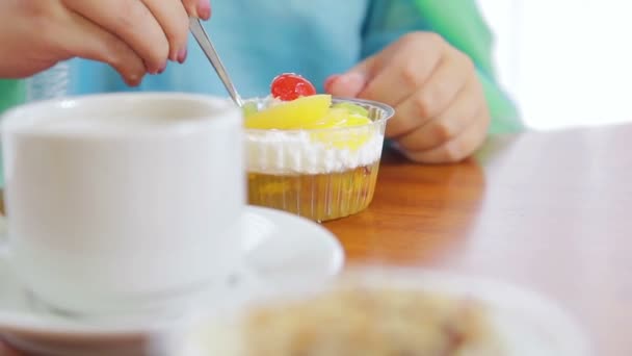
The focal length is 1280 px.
Input: Compute the depth of the spoon in camera coordinates. A rough figure will do.
Output: 75 cm
Input: How far is the clear plastic container @ (x=317, y=166) from where the picture was taken? A rough figure will do.
Output: 65 cm
